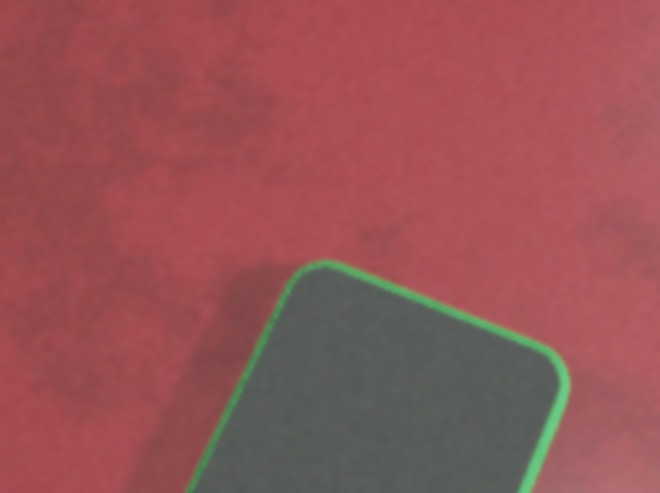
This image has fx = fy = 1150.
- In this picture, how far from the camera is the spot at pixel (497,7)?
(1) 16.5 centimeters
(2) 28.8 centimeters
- (2) 28.8 centimeters
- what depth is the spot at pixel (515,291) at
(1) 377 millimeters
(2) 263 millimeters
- (2) 263 millimeters
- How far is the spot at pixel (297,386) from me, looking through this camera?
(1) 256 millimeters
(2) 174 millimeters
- (1) 256 millimeters
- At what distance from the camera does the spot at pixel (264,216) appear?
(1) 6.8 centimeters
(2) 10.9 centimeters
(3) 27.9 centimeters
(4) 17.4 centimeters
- (3) 27.9 centimeters
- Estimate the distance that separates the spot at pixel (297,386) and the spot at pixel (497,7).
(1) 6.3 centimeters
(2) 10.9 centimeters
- (2) 10.9 centimeters
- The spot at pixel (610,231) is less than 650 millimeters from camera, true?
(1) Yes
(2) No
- (1) Yes
